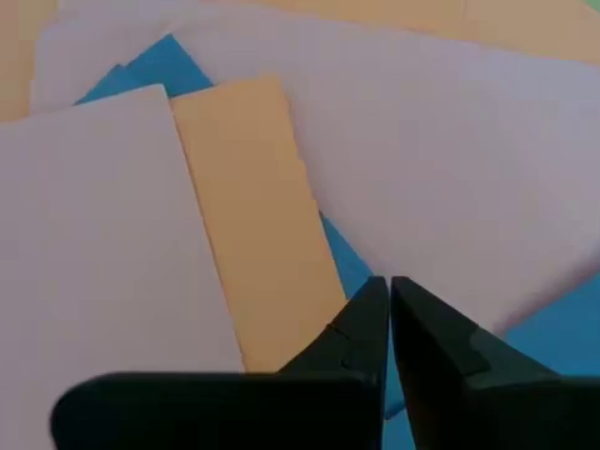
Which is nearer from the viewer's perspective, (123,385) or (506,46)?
(123,385)

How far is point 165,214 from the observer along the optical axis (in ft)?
0.519

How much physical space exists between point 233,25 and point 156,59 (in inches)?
1.31

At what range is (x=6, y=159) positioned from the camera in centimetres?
16.1

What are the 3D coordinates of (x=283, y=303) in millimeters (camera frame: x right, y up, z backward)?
(-6, -30, -154)

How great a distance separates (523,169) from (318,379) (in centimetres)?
16.0

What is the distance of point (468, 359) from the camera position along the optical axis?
0.060 metres

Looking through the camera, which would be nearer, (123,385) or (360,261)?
(123,385)

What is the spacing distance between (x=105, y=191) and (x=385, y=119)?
0.112 metres

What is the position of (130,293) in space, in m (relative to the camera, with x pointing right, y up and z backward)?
(-0.062, -0.025, -0.155)

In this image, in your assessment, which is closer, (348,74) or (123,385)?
(123,385)

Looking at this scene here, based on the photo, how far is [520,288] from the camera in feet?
0.508

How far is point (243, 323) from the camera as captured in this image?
153 millimetres

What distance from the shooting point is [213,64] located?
0.546ft

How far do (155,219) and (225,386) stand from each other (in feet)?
0.435

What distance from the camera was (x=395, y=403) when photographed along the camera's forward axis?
0.485 feet

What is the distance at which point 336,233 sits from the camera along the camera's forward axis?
15.8 cm

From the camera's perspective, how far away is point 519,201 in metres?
0.159

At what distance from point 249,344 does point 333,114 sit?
9.5 centimetres

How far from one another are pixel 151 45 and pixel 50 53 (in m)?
0.038

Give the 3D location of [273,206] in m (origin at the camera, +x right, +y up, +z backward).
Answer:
(-0.010, 0.007, -0.158)
